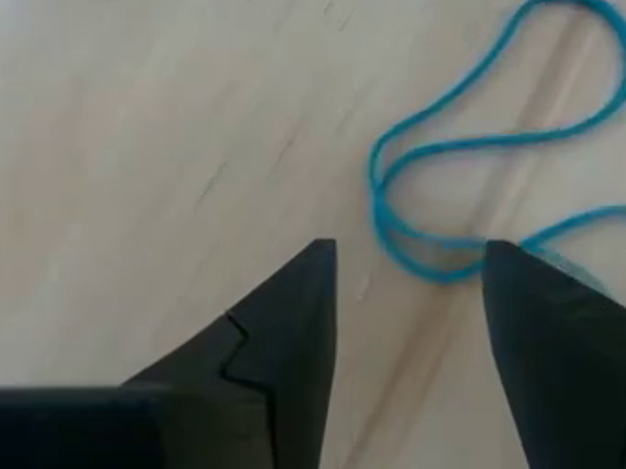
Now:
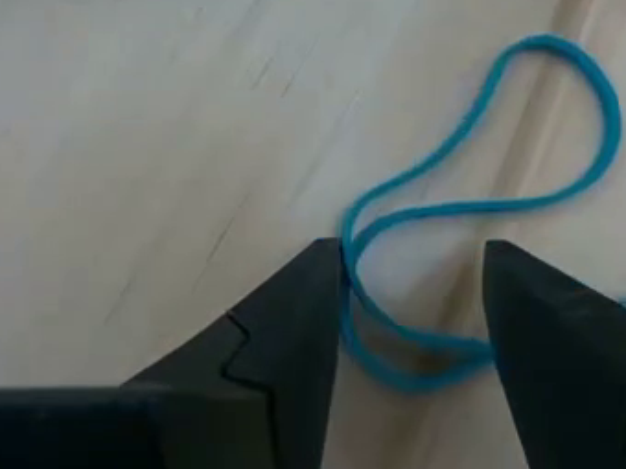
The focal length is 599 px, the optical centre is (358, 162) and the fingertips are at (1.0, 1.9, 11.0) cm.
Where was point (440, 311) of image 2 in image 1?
[464, 223]
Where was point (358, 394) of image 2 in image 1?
[384, 290]
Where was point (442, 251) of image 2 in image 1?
[467, 175]
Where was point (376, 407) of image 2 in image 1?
[403, 297]
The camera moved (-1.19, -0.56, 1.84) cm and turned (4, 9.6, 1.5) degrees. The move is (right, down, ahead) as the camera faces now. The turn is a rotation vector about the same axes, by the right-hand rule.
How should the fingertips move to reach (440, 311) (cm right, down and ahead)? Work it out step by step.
Match in image 1: (464, 223)
Lens distortion: small
With the camera's turn undone = (464, 223) rotated by (-4, -9.6, -1.5) degrees = (365, 263)
Shift in x = 365 − 440 = -75 px
Pixels from centre = 365 − 358 = 7 px
Depth = (focal length × move right − pixels from centre × move ahead) / shift = (599 × (-1.19) − 7 × 1.84) / (-75) = (-712.81 − 12.88) / (-75) = -725.69 / (-75) = 9.7 cm
Right of the camera = (x − centre x) × depth / focal length = (440 − 358) × 9.7 / 599 = 1.3 cm
Down from the camera = (y − centre y) × depth / focal length = (311 − 162) × 9.7 / 599 = 2.4 cm
Offset = (right, down, depth) − fingertips = (1.3, 2.4, 9.7) − (1.0, 1.9, 11.0) = (0.3, 0.5, -1.3) cm
Between the fingers? yes
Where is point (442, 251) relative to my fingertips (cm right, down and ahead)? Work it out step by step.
Match in image 1: (467, 175)
Lens distortion: small
With the camera's turn undone = (467, 175) rotated by (-4, -9.6, -1.5) degrees = (366, 215)
Shift in x = 366 − 442 = -76 px
Pixels from centre = 366 − 358 = 8 px
Depth = (focal length × move right − pixels from centre × move ahead) / shift = (599 × (-1.19) − 8 × 1.84) / (-76) = (-712.81 − 14.72) / (-76) = -727.53 / (-76) = 9.6 cm
Right of the camera = (x − centre x) × depth / focal length = (442 − 358) × 9.6 / 599 = 1.3 cm
Down from the camera = (y − centre y) × depth / focal length = (251 − 162) × 9.6 / 599 = 1.4 cm
Offset = (right, down, depth) − fingertips = (1.3, 1.4, 9.6) − (1.0, 1.9, 11.0) = (0.3, -0.5, -1.4) cm
Between the fingers? yes
